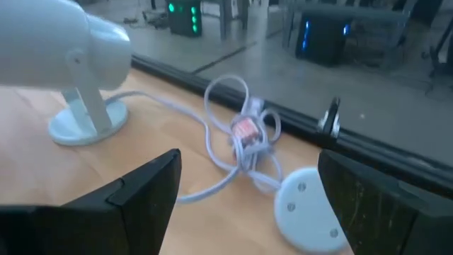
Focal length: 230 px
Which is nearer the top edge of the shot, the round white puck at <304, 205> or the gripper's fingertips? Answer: The gripper's fingertips are nearer the top of the shot than the round white puck at <304, 205>.
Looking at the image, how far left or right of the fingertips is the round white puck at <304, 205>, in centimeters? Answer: Best guess: 5.7 cm right.
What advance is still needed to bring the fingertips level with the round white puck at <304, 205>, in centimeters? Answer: Still 6.6 cm.
